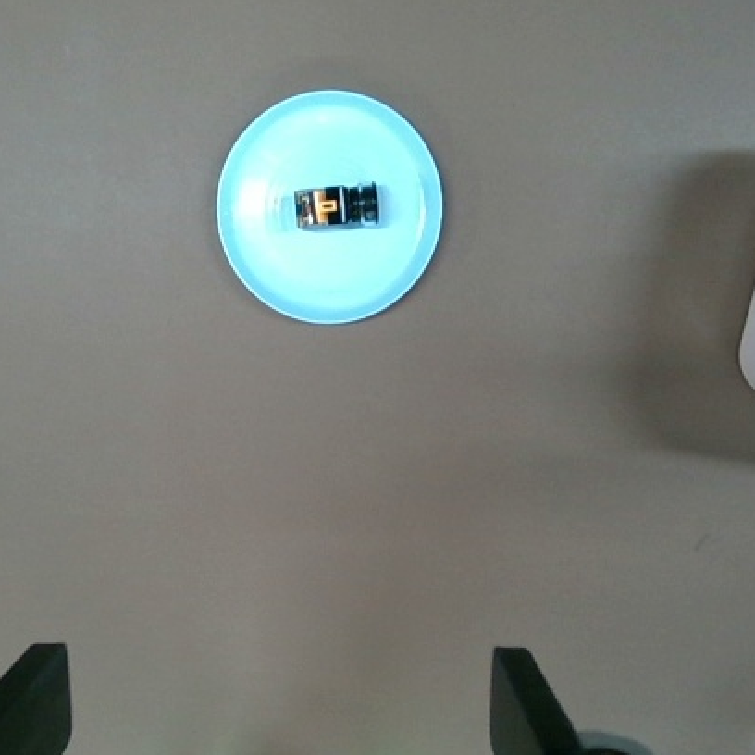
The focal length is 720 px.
**The light blue plate: how wide, in m? No need to be exact.**
My estimate is 0.18 metres.

**the depth at the light blue plate, in m? No need to be exact.**
The depth is 0.59 metres.

